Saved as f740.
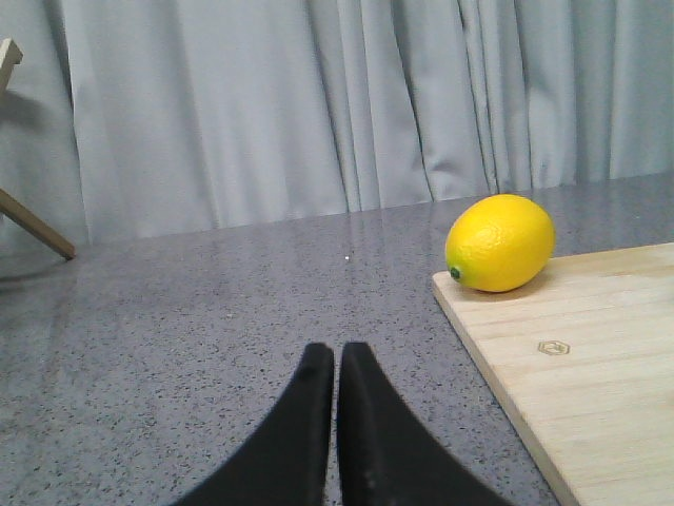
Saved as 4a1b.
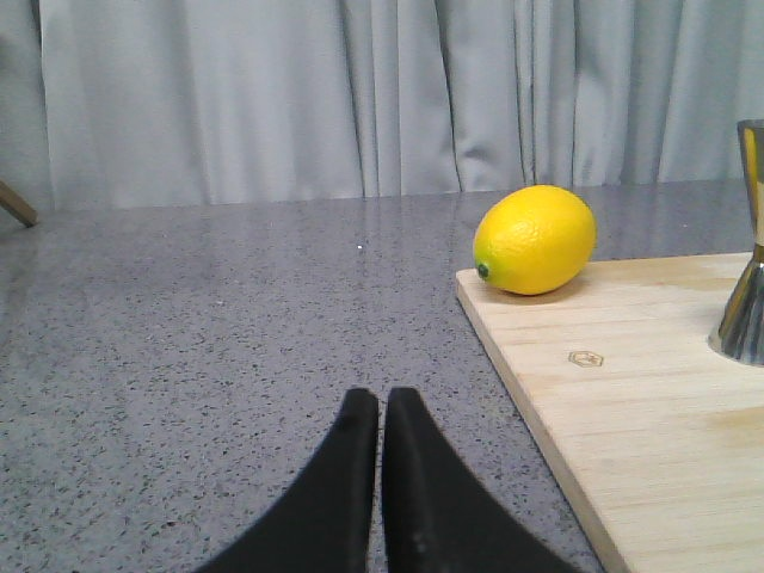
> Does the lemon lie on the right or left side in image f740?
right
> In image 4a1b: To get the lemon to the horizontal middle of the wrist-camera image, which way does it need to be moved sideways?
left
